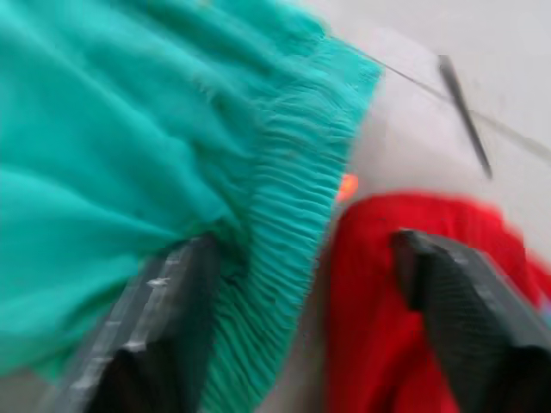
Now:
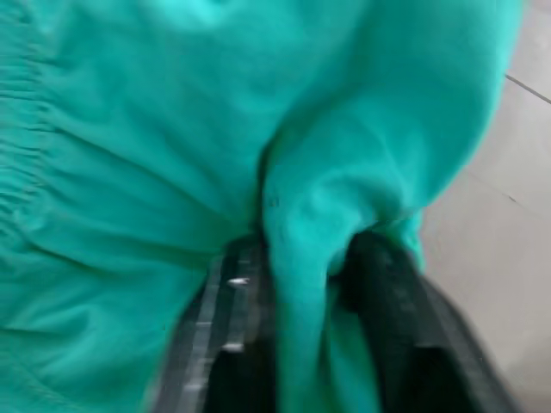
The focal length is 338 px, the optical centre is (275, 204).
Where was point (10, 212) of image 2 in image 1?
out of view
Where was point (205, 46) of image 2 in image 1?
out of view
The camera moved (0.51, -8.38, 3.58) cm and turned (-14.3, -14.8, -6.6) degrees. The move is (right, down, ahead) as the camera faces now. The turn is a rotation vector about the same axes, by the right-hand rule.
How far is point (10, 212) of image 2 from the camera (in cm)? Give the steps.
Same point in image 1: out of view, so can't triangulate
Estimated depth: about 8.7 cm
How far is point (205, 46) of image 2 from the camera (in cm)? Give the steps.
Same point in image 1: out of view, so can't triangulate
Estimated depth: about 6.9 cm
